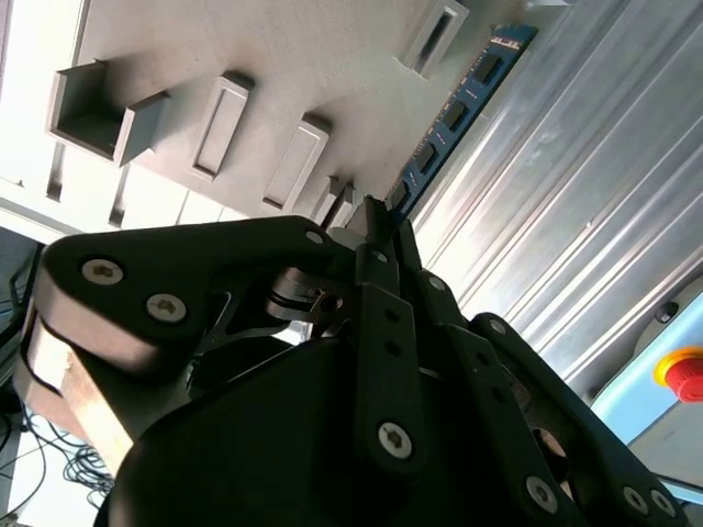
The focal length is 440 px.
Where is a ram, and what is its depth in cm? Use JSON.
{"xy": [461, 104], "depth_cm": 15.2}
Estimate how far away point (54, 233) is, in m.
0.29
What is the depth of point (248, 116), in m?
0.24
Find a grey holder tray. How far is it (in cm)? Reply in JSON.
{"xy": [276, 45], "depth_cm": 22.5}
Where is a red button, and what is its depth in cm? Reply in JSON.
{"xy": [687, 374], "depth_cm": 27.8}
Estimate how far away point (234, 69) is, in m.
0.23
